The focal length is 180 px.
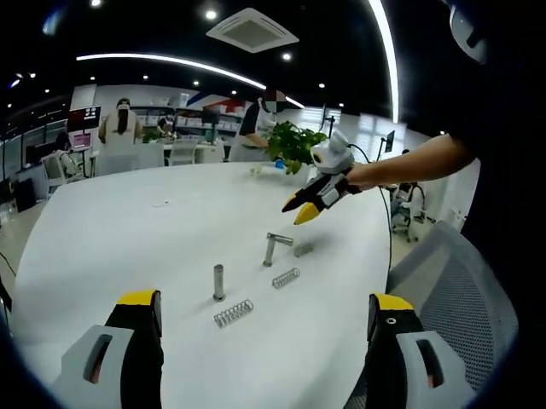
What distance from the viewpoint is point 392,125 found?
3.39 metres

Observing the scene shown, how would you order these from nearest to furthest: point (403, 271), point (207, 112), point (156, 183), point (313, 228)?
point (403, 271) → point (313, 228) → point (156, 183) → point (207, 112)

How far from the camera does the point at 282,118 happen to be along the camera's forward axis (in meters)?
5.16

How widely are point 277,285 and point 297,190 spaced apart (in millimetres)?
642

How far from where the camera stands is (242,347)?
15.8cm

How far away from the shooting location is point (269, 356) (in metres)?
0.15

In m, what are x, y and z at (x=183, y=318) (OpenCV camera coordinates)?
(-0.105, 0.132, 0.177)

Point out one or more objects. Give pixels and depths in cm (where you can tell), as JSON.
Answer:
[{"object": "grey chair", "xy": [443, 282]}, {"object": "potted plant", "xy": [294, 146], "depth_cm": 84.6}]

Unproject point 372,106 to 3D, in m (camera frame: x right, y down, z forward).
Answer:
(2.696, -2.764, 3.532)

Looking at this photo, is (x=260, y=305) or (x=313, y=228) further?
(x=313, y=228)

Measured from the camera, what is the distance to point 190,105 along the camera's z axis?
4238 millimetres

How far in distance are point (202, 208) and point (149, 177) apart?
479mm

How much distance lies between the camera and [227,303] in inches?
8.50

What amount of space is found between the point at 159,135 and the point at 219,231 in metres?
3.65

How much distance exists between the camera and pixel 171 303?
0.19m

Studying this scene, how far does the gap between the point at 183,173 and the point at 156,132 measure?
3066 mm

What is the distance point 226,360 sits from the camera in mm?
138

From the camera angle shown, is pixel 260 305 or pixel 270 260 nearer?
pixel 260 305
